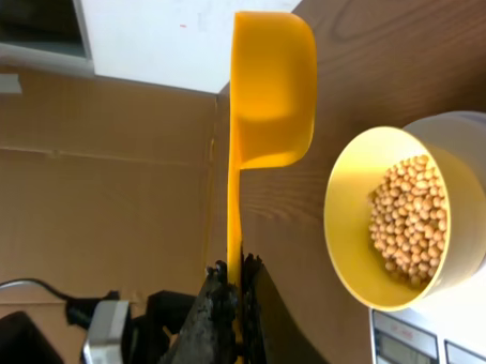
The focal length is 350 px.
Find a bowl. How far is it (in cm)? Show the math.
Position in the image: (384, 145)
Edges: (362, 133), (439, 291)
Size in the image = √((439 − 362)² + (291 − 133)²) = 176 px
Actual size ≈ 11.2 cm
Distance from the camera = focal length × actual size ÷ size in the image = 350 × 11.2 ÷ 176 = 22.3 cm
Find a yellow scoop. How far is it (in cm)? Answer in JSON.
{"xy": [272, 85], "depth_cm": 11.0}
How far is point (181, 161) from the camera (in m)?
1.005
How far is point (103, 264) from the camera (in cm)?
91.5
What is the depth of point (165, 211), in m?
0.976
